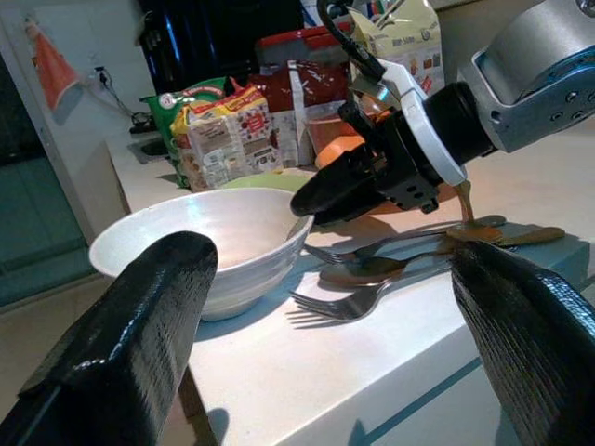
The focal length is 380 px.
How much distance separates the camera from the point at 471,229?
0.31 m

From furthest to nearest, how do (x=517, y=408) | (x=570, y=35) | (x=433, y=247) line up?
(x=433, y=247) > (x=570, y=35) > (x=517, y=408)

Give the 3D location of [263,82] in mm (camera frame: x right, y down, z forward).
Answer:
(-61, -231, 626)

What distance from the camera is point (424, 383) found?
223 millimetres

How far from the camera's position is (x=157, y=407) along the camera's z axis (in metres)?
0.07

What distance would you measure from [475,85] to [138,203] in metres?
0.56

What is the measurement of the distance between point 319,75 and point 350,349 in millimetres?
505

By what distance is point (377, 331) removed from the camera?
0.767ft

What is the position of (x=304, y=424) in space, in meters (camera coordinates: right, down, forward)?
(0.002, 0.099, 0.184)

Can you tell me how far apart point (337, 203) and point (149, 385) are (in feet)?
0.70

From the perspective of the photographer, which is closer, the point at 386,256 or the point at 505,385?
the point at 505,385

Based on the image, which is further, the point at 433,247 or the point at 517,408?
the point at 433,247

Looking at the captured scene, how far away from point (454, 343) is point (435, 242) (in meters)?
0.11

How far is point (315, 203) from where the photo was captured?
10.63 inches

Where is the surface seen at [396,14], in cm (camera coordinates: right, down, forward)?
(15.6, -33.8, 61.4)

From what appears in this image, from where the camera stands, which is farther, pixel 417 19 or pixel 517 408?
pixel 417 19

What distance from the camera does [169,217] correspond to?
1.098 feet

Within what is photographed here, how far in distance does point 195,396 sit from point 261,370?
0.05m

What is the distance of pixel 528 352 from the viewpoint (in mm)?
69

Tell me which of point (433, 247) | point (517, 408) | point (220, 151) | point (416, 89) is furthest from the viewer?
point (220, 151)

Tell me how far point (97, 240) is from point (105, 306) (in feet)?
0.79

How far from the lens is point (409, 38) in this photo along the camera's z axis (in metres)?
0.57

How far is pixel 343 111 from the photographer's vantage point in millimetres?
233
